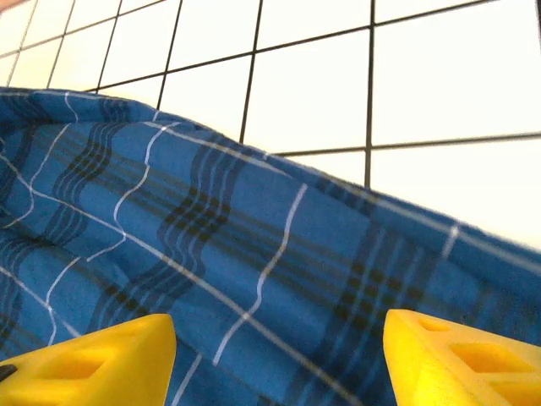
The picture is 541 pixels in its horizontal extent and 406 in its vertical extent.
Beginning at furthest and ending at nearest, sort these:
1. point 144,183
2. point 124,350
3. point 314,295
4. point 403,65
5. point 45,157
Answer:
point 45,157, point 144,183, point 403,65, point 314,295, point 124,350

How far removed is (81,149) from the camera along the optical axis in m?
0.308

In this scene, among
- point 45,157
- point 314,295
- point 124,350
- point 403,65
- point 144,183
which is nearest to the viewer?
point 124,350

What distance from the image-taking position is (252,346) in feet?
0.646

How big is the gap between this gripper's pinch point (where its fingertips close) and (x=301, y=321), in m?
0.105

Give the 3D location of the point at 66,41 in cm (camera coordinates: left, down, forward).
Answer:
(26.7, -21.6, 43.3)

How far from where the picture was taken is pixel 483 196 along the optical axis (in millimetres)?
187

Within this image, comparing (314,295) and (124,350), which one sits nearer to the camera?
(124,350)

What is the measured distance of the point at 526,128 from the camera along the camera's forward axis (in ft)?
0.616

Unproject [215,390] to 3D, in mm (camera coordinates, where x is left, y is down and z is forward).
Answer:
(33, 110, 199)

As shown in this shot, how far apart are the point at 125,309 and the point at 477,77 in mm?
274

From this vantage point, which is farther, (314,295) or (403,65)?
(403,65)

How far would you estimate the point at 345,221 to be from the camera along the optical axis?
20.2cm

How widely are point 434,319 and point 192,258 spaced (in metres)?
0.179

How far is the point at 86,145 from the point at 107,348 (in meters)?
0.286

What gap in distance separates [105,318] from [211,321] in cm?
8.0

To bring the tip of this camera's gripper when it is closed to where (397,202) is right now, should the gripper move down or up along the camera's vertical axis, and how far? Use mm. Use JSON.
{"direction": "up", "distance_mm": 37}

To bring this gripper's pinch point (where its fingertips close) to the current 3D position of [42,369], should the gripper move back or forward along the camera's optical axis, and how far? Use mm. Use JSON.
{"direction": "back", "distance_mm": 30}

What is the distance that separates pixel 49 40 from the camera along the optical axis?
45.5 cm

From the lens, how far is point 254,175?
227mm

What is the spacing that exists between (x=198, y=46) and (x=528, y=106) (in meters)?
0.274

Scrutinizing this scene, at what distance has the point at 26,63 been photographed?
0.463m

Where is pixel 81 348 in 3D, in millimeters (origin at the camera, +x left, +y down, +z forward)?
(40, 30, 71)

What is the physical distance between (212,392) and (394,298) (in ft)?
0.396

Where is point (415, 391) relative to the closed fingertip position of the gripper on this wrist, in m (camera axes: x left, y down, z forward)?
(-0.031, 0.007, -0.019)

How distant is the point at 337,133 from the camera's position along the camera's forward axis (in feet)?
0.772

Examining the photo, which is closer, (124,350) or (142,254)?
(124,350)
